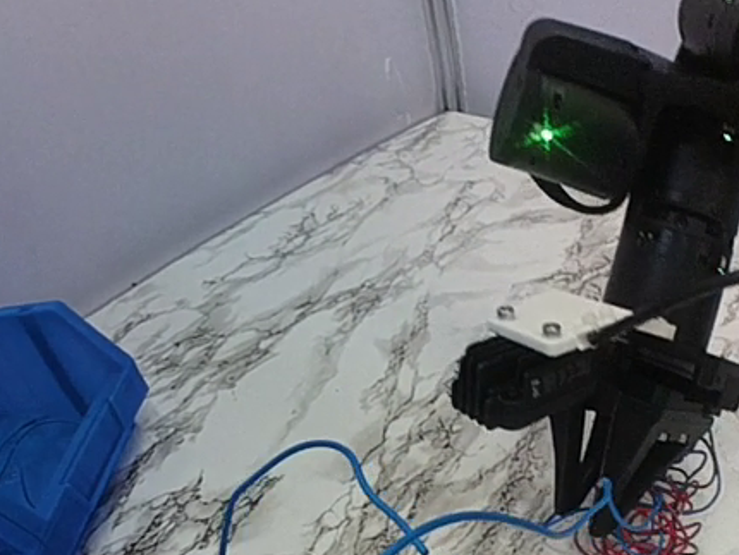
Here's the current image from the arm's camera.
Input: What distance separates point x=112, y=88 from the camera? I need it in cm. A rough figure will do.
Output: 52 centimeters
Input: How much further away from here is point x=430, y=182 than point x=76, y=117? I need it in cm. A rough figure will do.
Output: 14 centimeters
Input: Please determine how far apart point x=112, y=88 and point x=696, y=195 are. I need it in cm. A rough figure will do.
Output: 52 centimeters
Input: For point x=119, y=385 and point x=28, y=55, whose distance to the camera is larger?
Output: point x=28, y=55
Input: Compute the norm of the vector from point x=76, y=117 to point x=28, y=55. I need it in cm. A rough figure will do.
Output: 8 centimeters
